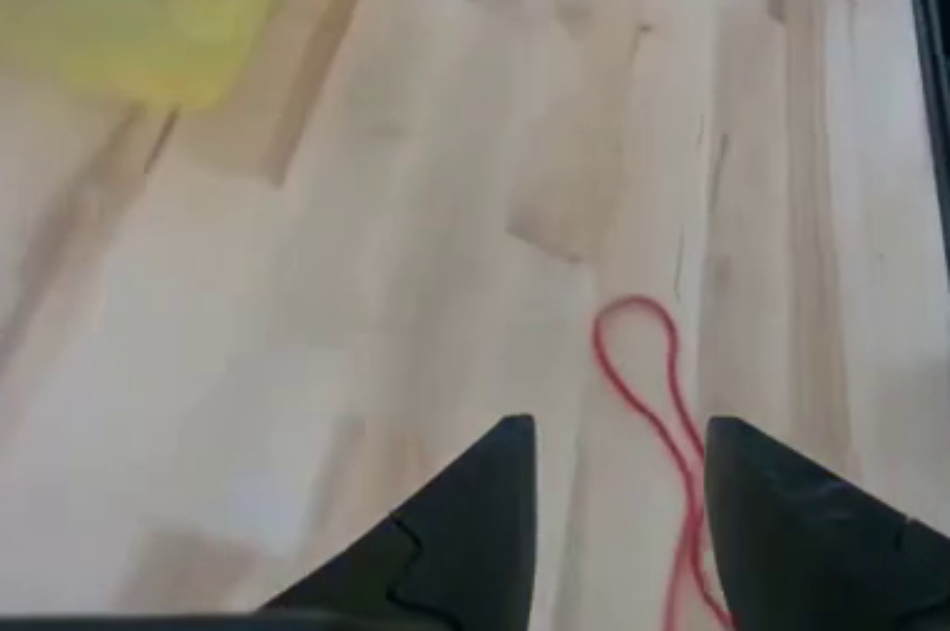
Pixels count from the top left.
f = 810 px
Input: left/right + up/down from the gripper's centerline to the translucent yellow bin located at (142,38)
(Unit: centimeters)
Output: left: 14.4 centimeters; up: 5.0 centimeters
Input: Distance from the jaw tips to the translucent yellow bin along the approach axis (centimeters)?
Output: 17.9 centimeters
